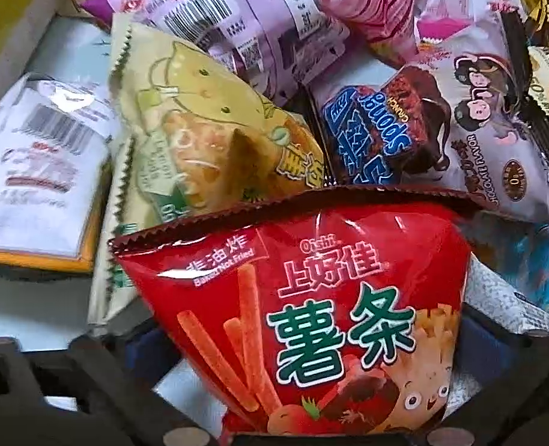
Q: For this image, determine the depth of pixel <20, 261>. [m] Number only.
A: 0.134
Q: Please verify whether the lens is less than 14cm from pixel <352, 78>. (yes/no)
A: no
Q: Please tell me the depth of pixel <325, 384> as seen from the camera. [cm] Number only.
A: 12.0
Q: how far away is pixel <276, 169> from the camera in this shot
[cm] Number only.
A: 15.8
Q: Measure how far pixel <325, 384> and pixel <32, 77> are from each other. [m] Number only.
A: 0.173
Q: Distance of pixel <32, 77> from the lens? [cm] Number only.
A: 17.2
